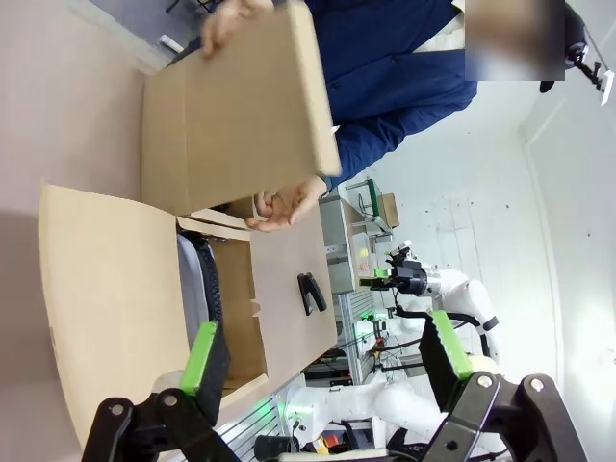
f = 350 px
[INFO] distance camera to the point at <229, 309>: 0.556 meters
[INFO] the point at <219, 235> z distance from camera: 0.466 meters
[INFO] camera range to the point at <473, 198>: 3.124 meters
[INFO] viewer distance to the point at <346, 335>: 2.090 meters
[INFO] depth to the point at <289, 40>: 0.343 meters
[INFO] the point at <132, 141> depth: 0.435 meters
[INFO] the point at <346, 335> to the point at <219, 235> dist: 1.772 meters
